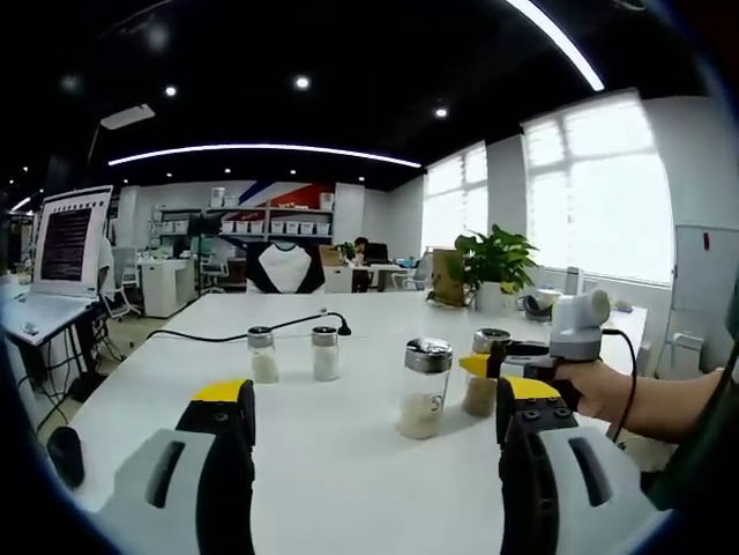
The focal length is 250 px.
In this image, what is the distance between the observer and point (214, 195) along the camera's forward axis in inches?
156.15

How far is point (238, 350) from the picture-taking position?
442mm

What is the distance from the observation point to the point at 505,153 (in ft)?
8.022

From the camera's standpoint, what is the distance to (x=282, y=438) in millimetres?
223

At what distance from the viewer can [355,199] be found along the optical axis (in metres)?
5.233

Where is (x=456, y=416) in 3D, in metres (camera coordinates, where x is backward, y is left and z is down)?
(-0.286, -0.111, 0.199)

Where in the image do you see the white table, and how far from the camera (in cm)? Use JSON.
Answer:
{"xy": [346, 439], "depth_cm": 23.9}

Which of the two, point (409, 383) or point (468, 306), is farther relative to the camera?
point (468, 306)

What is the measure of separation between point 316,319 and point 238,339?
27.9cm

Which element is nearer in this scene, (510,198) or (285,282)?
(285,282)

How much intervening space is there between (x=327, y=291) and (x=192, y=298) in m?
2.441

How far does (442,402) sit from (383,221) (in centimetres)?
545.5

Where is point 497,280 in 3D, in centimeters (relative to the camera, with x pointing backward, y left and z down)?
(-91.1, -48.8, 2.3)

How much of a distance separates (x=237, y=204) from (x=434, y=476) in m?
5.531

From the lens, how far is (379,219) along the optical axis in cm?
549.8

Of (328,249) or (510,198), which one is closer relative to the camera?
(510,198)

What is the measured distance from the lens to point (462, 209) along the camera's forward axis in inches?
134.27

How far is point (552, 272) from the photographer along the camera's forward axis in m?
2.008
